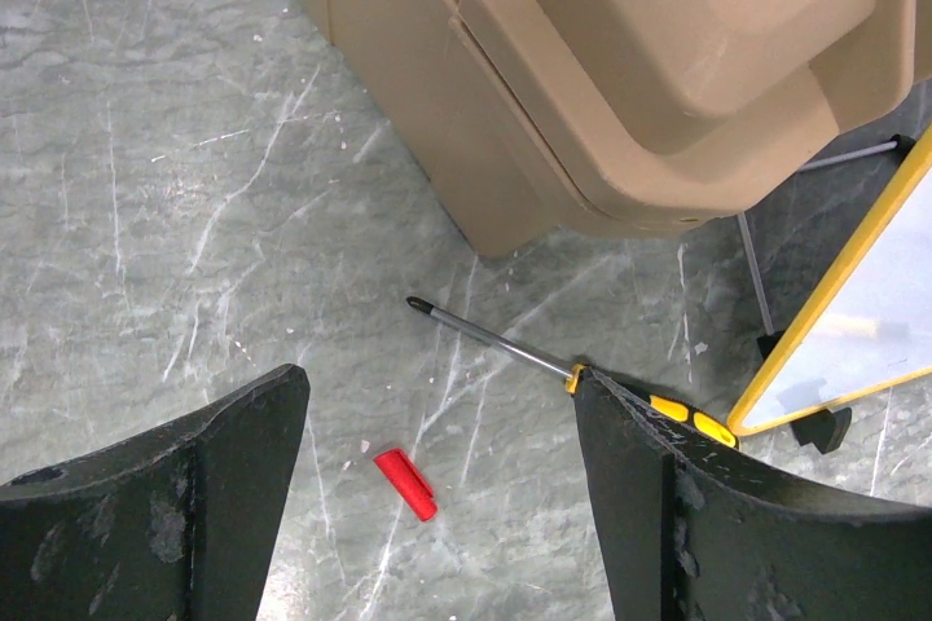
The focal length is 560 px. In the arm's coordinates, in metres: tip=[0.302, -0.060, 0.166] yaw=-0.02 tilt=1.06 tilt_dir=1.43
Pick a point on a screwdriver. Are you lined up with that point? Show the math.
Screwdriver: at (484, 337)
Where the gripper would land if lowered straight down: (391, 389)
Error right in the image ≈ 0.050 m
Error up in the image ≈ 0.029 m
Image right, in the arm's axes = (cos(yaw), sin(yaw)) = (cos(-0.02), sin(-0.02)) = (1.000, -0.020)
Image up, in the arm's axes = (-sin(yaw), cos(yaw)) = (0.020, 1.000)
Move = error right × image right + error up × image up = 0.050 × (1.000, -0.020) + 0.029 × (0.020, 1.000) = (0.051, 0.028) m
Goal = tip + move = (0.302, -0.060) + (0.051, 0.028) = (0.353, -0.032) m
Length of the move = √(0.051² + 0.028²) = 0.058 m
Lined up (within 0.02 m)? 0.058 ≥ 0.02, so no
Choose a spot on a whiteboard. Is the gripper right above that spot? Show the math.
Whiteboard: at (908, 311)
Where the gripper would land if lowered straight down: (391, 389)
Error right in the image ≈ 0.229 m
Error up in the image ≈ 0.037 m
Image right, in the arm's axes = (cos(yaw), sin(yaw)) = (cos(-0.02), sin(-0.02)) = (1.000, -0.020)
Image up, in the arm's axes = (-sin(yaw), cos(yaw)) = (0.020, 1.000)
Move = error right × image right + error up × image up = 0.229 × (1.000, -0.020) + 0.037 × (0.020, 1.000) = (0.230, 0.032) m
Goal = tip + move = (0.302, -0.060) + (0.230, 0.032) = (0.532, -0.028) m
Length of the move = √(0.230² + 0.032²) = 0.232 m
Lined up (within 0.02 m)? 0.232 ≥ 0.02, so no
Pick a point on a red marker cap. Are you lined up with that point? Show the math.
Red marker cap: at (396, 466)
Where the gripper would land if lowered straight down: (391, 389)
Error right in the image ≈ 0.004 m
Error up in the image ≈ -0.039 m
Image right, in the arm's axes = (cos(yaw), sin(yaw)) = (cos(-0.02), sin(-0.02)) = (1.000, -0.020)
Image up, in the arm's axes = (-sin(yaw), cos(yaw)) = (0.020, 1.000)
Move = error right × image right + error up × image up = 0.004 × (1.000, -0.020) + (-0.039) × (0.020, 1.000) = (0.003, -0.039) m
Goal = tip + move = (0.302, -0.060) + (0.003, -0.039) = (0.305, -0.099) m
Length of the move = √(0.003² + (-0.039)²) = 0.039 m
Lined up (within 0.02 m)? 0.039 ≥ 0.02, so no
